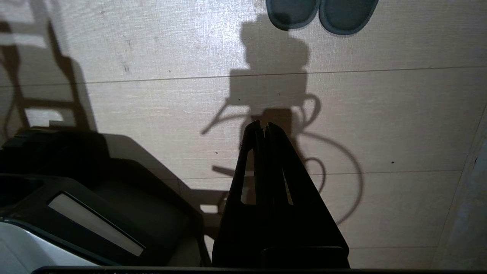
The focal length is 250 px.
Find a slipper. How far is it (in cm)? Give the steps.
Location: (345, 14)
Edges: (319, 17), (370, 17)
Apparent size = 370 - 319 = 51 px
Physical size ~ 7.3 cm
Depth = focal length * physical size / apparent size = 250 * 7.3 / 51 = 35.8 cm
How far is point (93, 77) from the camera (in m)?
0.41
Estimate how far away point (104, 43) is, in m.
0.39
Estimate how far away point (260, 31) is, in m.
0.39
